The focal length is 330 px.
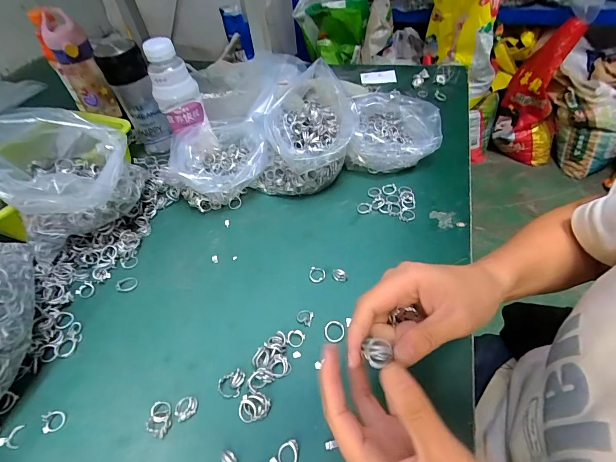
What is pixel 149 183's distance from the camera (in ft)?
1.774

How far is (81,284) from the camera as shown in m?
0.436

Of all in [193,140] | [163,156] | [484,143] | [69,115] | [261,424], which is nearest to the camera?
[261,424]

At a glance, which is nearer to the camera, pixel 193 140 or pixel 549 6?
pixel 193 140

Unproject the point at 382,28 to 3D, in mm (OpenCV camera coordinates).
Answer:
(306, -833, 1341)

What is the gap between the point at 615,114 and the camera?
1.339 m

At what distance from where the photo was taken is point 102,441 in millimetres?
314

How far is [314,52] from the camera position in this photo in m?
1.592

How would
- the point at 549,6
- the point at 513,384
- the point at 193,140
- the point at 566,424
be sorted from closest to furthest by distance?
the point at 566,424
the point at 513,384
the point at 193,140
the point at 549,6

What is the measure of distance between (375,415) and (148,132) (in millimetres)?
575

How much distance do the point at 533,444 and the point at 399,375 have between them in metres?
0.153

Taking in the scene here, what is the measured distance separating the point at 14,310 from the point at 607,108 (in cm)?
190.9

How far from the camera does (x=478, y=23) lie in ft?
4.263

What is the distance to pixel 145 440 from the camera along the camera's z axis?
310 mm

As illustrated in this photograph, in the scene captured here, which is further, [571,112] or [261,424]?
[571,112]

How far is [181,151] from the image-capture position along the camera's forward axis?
47.5 cm

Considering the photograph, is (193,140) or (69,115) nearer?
(69,115)

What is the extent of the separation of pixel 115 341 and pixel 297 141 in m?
0.345

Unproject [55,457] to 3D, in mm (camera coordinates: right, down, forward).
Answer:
(-238, 214, 308)

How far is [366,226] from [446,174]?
0.165 meters

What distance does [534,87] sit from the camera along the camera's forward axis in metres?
1.337

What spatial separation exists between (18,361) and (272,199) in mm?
348

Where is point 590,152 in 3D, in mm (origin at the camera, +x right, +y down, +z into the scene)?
(1225, -340, 1415)
